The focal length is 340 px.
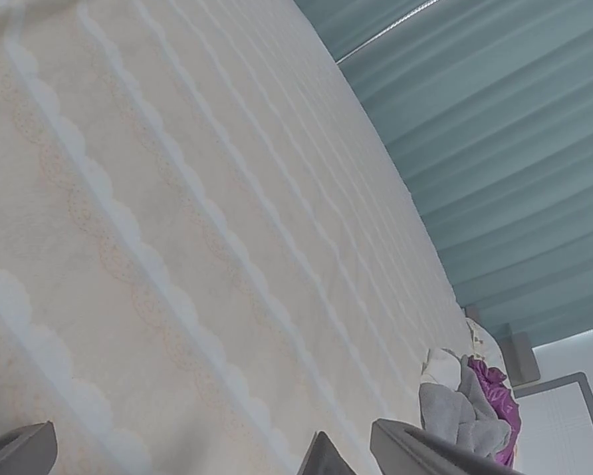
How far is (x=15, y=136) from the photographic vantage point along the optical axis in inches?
5.11

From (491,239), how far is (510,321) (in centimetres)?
48.0

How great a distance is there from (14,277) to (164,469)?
113 mm

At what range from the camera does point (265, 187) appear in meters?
0.322

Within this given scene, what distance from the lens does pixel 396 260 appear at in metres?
0.666

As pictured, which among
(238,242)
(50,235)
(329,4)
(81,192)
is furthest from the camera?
(329,4)

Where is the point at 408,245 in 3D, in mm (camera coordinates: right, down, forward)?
(268, 16, 830)

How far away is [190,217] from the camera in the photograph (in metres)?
0.218

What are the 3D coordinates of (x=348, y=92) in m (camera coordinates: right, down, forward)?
(0.183, -0.473, 1.117)

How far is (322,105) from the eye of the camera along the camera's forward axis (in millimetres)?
671

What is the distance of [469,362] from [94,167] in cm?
72.9

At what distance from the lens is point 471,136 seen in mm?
1427

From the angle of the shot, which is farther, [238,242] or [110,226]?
[238,242]

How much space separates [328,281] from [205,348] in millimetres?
191

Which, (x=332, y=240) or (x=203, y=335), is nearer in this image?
(x=203, y=335)

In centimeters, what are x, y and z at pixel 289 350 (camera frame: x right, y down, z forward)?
(-0.3, 8.5, 25.4)

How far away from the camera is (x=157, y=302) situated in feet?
0.556

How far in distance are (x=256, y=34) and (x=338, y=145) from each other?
23.6 cm

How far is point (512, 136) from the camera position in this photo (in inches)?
54.13

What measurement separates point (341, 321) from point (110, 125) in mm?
276

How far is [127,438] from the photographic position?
124 millimetres

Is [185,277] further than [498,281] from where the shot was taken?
No

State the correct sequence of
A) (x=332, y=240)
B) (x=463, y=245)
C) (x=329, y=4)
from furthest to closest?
(x=463, y=245) > (x=329, y=4) > (x=332, y=240)
